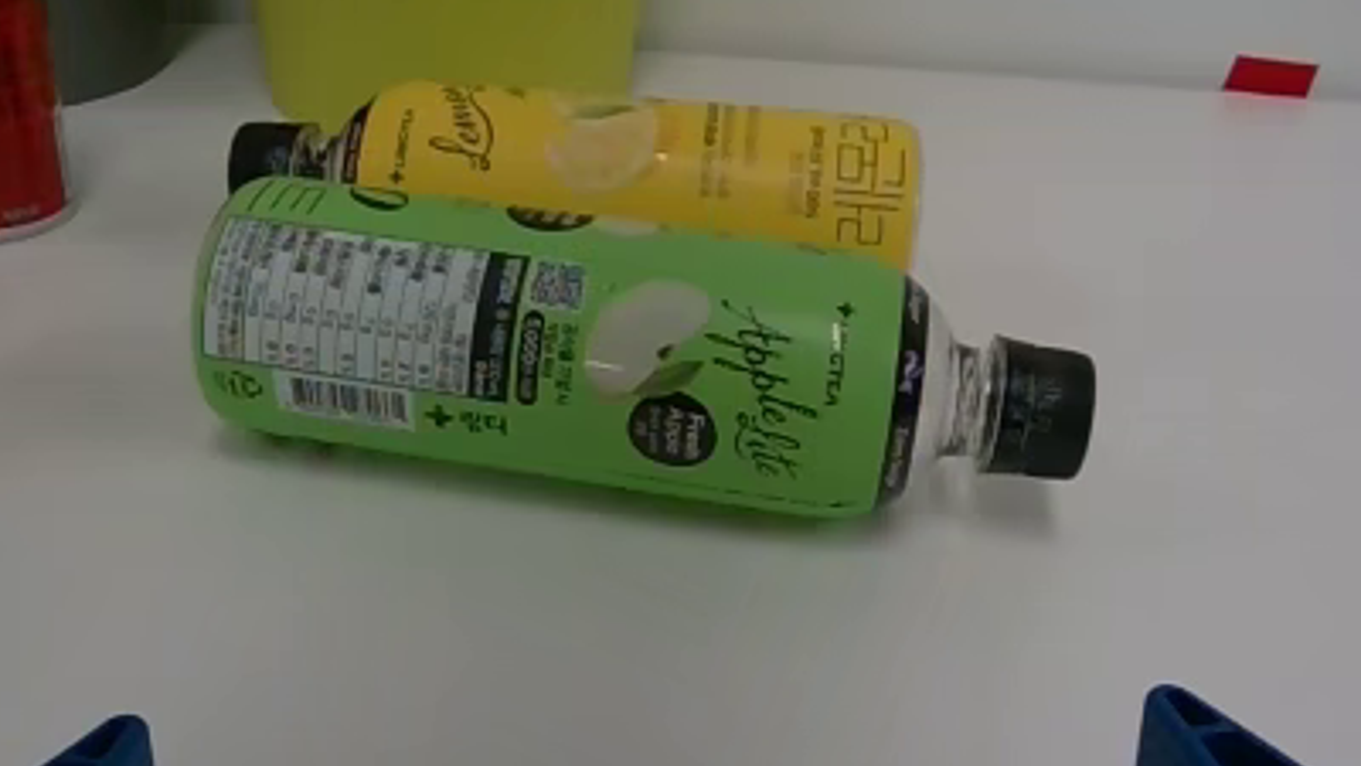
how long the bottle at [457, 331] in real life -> 20.3cm
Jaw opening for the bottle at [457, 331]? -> 5.9cm
